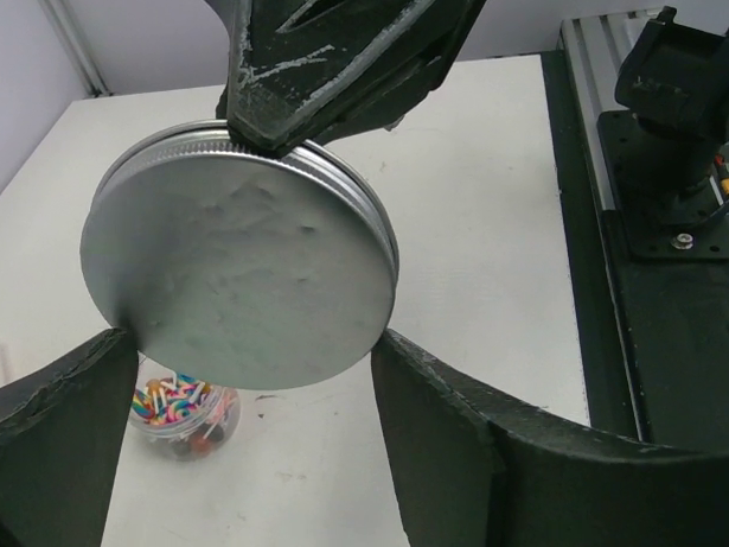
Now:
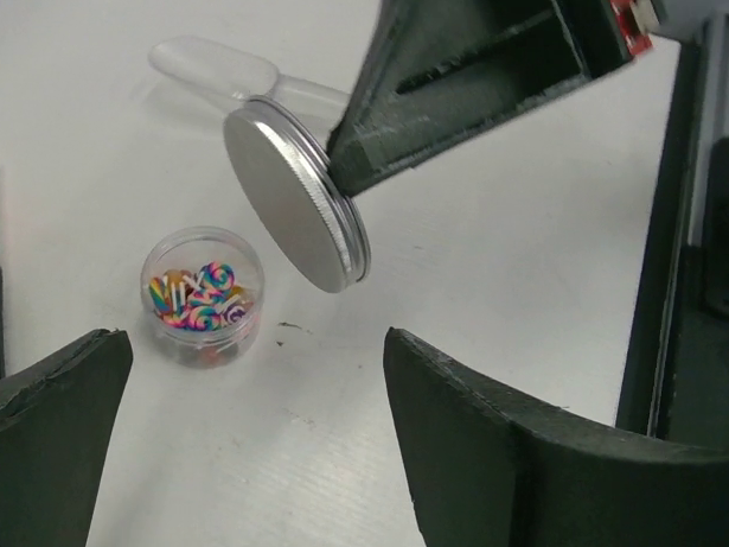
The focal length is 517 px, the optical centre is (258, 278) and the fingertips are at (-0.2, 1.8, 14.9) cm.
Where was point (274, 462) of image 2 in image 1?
[278, 524]
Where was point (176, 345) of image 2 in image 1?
[168, 443]
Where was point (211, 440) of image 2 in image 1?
[219, 521]
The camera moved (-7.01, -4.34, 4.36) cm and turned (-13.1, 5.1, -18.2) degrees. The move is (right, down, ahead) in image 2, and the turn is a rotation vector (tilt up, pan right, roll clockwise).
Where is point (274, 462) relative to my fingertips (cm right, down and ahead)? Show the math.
In image 1: (278, 524)
Lens distortion: small
Without the rotation = (278, 524) rotated by (13.1, -5.1, 18.2) degrees = (178, 381)
Disparity in x = 178 - 274 = -96 px
Pixels from centre = 178 - 258 = -80 px
Depth = (focal length * move right - pixels from centre * move ahead) / disparity = (517 * (-7.01) - (-80) * 4.36) / (-96) = (-3624.17 - (-348.8)) / (-96) = -3275.37 / (-96) = 34.1 cm
Right of the camera = (x - centre x) * depth / focal length = (274 - 258) * 34.1 / 517 = 1.1 cm
Down from the camera = (y - centre y) * depth / focal length = (462 - 278) * 34.1 / 517 = 12.1 cm
Offset = (right, down, depth) - fingertips = (1.1, 12.1, 34.1) - (-0.2, 1.8, 14.9) = (1.3, 10.3, 19.2) cm
Is that point where the fingertips would close? no
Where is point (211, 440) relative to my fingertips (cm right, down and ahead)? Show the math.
In image 1: (219, 521)
Lens distortion: small
Without the rotation = (219, 521) rotated by (13.1, -5.1, 18.2) degrees = (125, 364)
Disparity in x = 125 - 211 = -86 px
Pixels from centre = 125 - 258 = -133 px
Depth = (focal length * move right - pixels from centre * move ahead) / disparity = (517 * (-7.01) - (-133) * 4.36) / (-86) = (-3624.17 - (-579.88)) / (-86) = -3044.29 / (-86) = 35.4 cm
Right of the camera = (x - centre x) * depth / focal length = (211 - 258) * 35.4 / 517 = -3.2 cm
Down from the camera = (y - centre y) * depth / focal length = (440 - 278) * 35.4 / 517 = 11.1 cm
Offset = (right, down, depth) - fingertips = (-3.2, 11.1, 35.4) - (-0.2, 1.8, 14.9) = (-3.0, 9.3, 20.5) cm
Is that point where the fingertips would close? no
